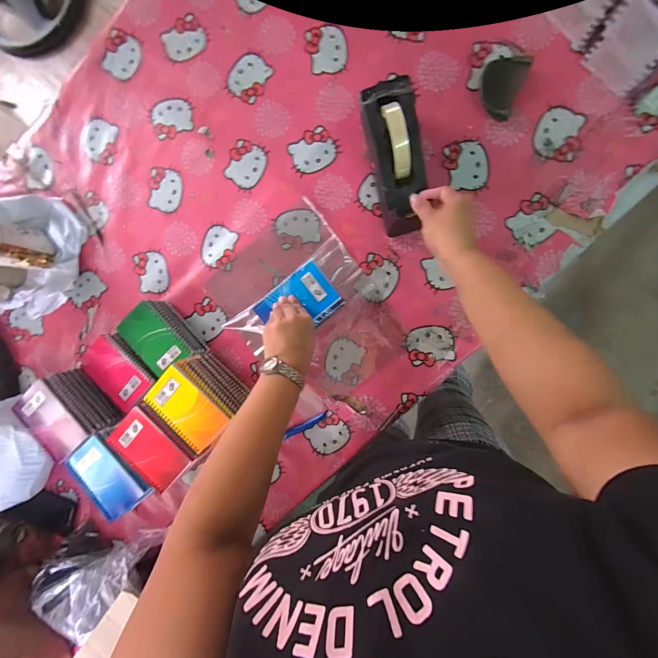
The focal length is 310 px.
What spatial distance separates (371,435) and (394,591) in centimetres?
37.8

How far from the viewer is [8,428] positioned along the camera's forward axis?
54.6 cm

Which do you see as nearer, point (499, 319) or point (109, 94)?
point (499, 319)

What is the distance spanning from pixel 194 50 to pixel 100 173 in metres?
0.29

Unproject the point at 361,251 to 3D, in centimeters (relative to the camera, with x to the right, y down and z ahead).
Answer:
(5.9, -13.8, 55.4)

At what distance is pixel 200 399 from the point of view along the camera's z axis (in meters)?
0.50

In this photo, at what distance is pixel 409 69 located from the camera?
52.2cm

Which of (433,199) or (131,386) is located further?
(131,386)

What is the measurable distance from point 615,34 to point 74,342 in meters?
1.04

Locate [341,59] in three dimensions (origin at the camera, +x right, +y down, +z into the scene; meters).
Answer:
(0.022, -0.468, 0.537)

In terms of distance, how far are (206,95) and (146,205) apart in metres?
0.23

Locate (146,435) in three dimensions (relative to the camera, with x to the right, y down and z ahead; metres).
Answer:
(-0.304, 0.177, 0.516)

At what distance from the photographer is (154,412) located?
0.51 m

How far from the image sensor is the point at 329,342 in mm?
577

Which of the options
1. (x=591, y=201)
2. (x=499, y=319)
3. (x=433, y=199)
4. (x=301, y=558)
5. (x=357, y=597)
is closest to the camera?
(x=357, y=597)

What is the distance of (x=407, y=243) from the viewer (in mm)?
544

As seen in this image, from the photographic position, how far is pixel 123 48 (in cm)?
57.7

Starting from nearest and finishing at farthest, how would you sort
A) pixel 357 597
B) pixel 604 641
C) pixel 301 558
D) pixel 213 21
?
pixel 604 641, pixel 357 597, pixel 301 558, pixel 213 21

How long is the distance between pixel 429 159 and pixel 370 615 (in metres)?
0.58

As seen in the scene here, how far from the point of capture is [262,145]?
22.20 inches

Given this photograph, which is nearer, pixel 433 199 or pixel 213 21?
pixel 433 199

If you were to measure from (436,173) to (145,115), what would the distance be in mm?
549

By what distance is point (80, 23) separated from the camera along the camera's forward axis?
94.7cm
